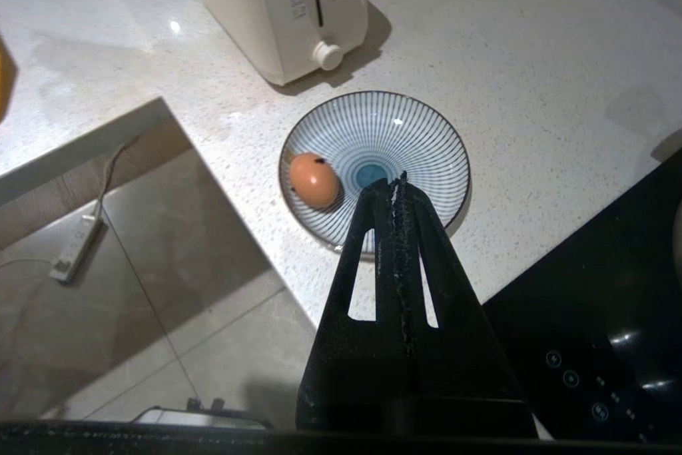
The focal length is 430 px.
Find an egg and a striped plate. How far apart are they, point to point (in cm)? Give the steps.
Egg: pixel (314, 180), depth ≈ 38.8 cm
Striped plate: pixel (376, 132), depth ≈ 45.0 cm
Offset across the image ≈ 8.1 cm
Depth offset = 45.0 - 38.8 = 6.2 cm
Distance = √(offset across the image² + depth offset²) = √(8.1² + 6.2²) = 10.2 cm
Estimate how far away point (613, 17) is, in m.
0.538
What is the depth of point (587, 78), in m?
0.495
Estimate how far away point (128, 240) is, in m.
1.328
